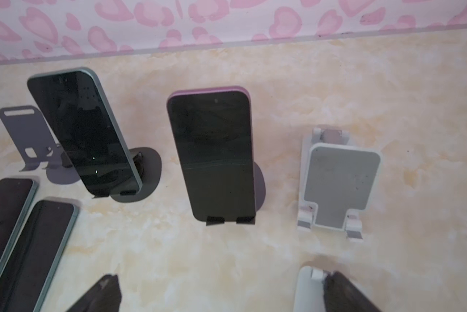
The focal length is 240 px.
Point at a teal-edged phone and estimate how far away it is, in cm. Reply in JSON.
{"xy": [84, 131], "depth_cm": 25.6}
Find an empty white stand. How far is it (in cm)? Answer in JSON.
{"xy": [342, 175], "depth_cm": 24.0}
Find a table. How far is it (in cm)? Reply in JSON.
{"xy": [438, 118], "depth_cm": 32.3}
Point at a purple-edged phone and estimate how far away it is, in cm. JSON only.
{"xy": [215, 156], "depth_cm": 22.6}
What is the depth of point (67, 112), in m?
0.244
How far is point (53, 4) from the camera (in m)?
0.462
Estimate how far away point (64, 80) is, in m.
0.226
